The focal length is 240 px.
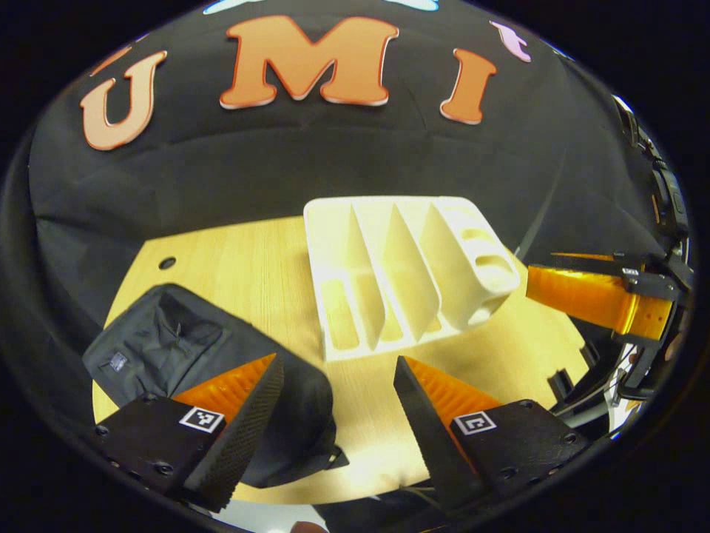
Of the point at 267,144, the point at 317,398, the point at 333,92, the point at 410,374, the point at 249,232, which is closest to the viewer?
the point at 410,374

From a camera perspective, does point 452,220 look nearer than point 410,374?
No

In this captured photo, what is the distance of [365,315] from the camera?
414 mm

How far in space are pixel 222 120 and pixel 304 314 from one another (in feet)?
1.646

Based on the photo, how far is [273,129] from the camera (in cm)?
42.1

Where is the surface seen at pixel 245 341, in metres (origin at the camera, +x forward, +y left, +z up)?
(0.331, 0.174, -0.136)

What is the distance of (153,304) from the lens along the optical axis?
1.103 ft

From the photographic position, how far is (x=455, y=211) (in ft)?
1.436

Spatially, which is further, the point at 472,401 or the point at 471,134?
the point at 471,134

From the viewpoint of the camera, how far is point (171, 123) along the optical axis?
11.96 inches

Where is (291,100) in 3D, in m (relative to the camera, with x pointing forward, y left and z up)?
(0.366, 0.124, 0.397)

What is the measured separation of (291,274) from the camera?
0.502 metres

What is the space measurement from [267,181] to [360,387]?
1.876 feet

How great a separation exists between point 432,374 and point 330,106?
0.556 metres

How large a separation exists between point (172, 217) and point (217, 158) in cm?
26.4

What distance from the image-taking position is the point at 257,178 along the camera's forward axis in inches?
20.97

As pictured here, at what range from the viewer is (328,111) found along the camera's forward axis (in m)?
0.415

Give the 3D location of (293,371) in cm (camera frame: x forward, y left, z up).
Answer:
(30.9, 8.9, -17.5)

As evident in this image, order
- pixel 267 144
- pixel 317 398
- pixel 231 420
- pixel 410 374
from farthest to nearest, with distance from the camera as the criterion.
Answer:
pixel 267 144 → pixel 317 398 → pixel 410 374 → pixel 231 420

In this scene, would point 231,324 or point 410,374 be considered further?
point 231,324

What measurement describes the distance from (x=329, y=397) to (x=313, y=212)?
343 mm

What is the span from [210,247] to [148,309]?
27.5 cm

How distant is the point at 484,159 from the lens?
592 mm
